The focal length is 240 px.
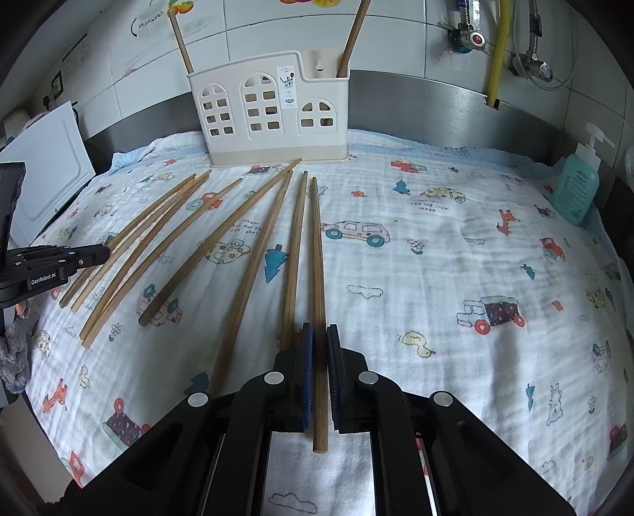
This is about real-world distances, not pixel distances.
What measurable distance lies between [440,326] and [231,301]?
129 mm

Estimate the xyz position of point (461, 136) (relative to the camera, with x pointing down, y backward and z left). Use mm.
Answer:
(-224, -311, -243)

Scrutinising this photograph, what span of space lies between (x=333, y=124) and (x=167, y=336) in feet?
0.858

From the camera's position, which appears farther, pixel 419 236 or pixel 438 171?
pixel 438 171

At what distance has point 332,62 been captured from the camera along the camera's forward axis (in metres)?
0.219

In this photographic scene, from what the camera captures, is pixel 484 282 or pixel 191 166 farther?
pixel 191 166

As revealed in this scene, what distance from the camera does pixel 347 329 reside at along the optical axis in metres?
0.133

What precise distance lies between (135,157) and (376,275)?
55.8cm

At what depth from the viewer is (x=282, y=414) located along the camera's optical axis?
6.1 centimetres

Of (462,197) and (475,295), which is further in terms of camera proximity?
(462,197)

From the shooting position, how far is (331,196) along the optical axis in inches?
8.83

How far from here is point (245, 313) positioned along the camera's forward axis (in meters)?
0.141

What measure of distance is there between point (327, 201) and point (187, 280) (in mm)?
138

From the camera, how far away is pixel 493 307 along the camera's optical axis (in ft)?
0.433

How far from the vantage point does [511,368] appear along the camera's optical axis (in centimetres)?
10.0

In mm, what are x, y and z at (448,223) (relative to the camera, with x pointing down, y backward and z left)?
(-41, -191, -117)

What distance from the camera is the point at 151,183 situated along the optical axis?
29.2cm
